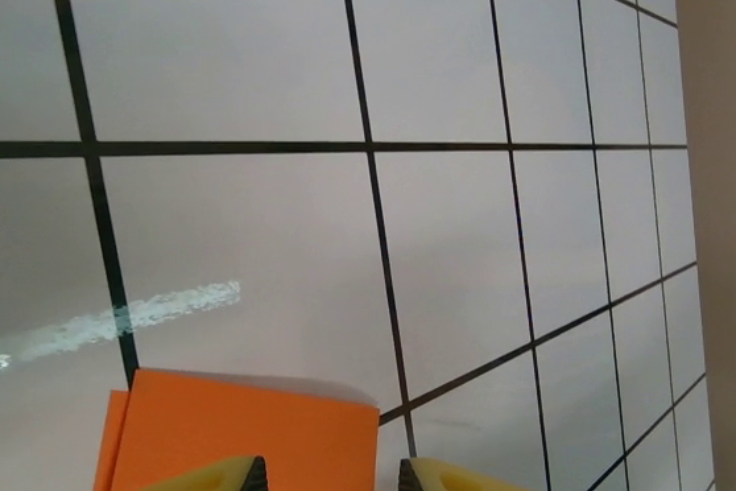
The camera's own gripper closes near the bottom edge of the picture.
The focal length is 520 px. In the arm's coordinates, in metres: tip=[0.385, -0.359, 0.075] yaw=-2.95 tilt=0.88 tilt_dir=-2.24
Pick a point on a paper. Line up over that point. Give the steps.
Paper: pixel (249, 434)
Spot straight below the gripper: (175, 429)
Error right in the image ≈ 0.024 m
Error up in the image ≈ -0.005 m
Image right, in the arm's axes = (cos(yaw), sin(yaw)) = (cos(-2.95), sin(-2.95)) = (-0.982, -0.190)
Image up, in the arm's axes = (-sin(yaw), cos(yaw)) = (0.190, -0.982)
Move = error right × image right + error up × image up = 0.024 × (-0.982, -0.190) + (-0.005) × (0.190, -0.982) = (-0.025, 0.000) m
Target = tip + move = (0.385, -0.359) + (-0.025, 0.000) = (0.360, -0.359) m
Length of the move = √((-0.025)² + 0.000²) = 0.025 m
Lined up already (within 0.02 m)? 0.025 ≥ 0.02, so no
